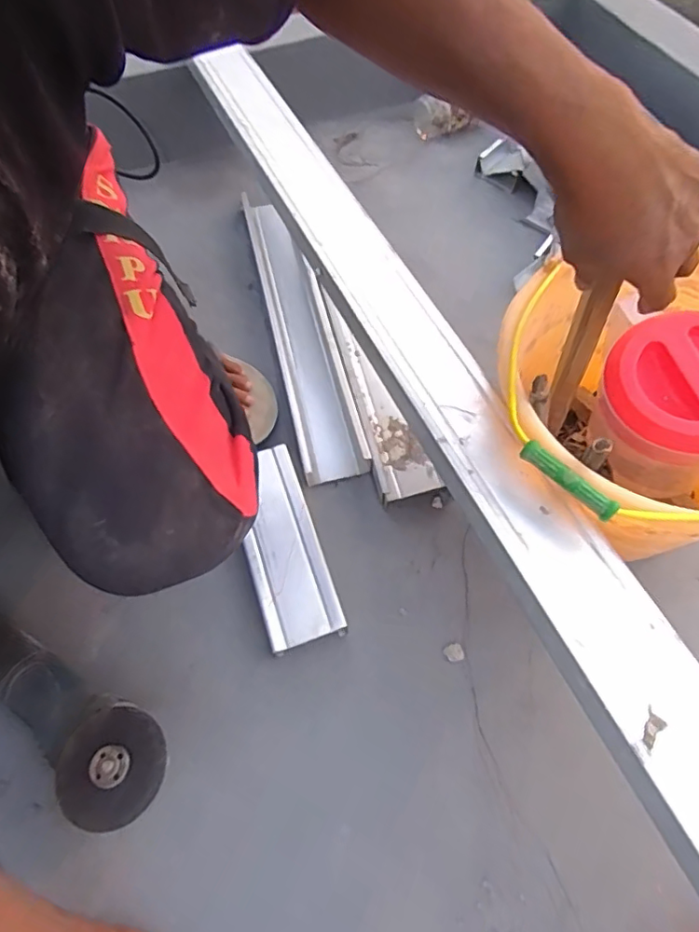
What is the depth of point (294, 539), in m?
0.567
